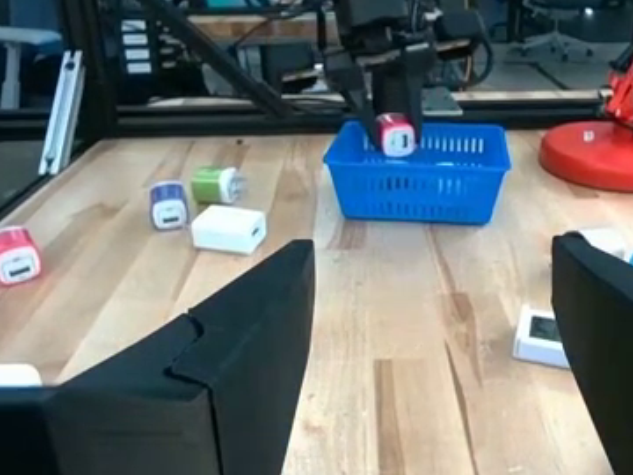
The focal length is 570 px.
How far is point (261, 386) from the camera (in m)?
0.074
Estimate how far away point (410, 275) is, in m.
0.416
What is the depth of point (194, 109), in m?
0.738
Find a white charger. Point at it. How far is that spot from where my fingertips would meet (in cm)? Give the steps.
Where the fingertips would meet: pixel (446, 268), depth: about 10.9 cm
White charger: pixel (227, 227), depth: about 44.2 cm
Ahead = object depth - fingertip depth = 44.2 - 10.9 = 33.3 cm
Right of the fingertips: about -13.6 cm
Down from the fingertips: about 2.5 cm
Distance = sqrt(ahead^2 + right^2 + down^2) = sqrt(33.3^2 + (-13.6)^2 + 2.5^2) = 36.1 cm
